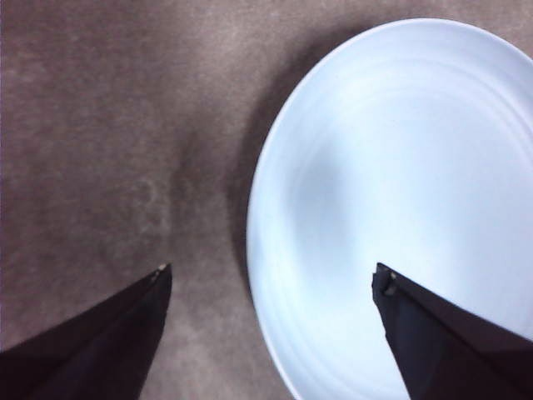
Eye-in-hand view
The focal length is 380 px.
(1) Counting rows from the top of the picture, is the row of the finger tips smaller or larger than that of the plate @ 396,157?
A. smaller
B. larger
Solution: B
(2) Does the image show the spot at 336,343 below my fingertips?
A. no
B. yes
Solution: B
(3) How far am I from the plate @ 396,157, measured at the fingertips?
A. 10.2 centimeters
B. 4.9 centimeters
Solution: A
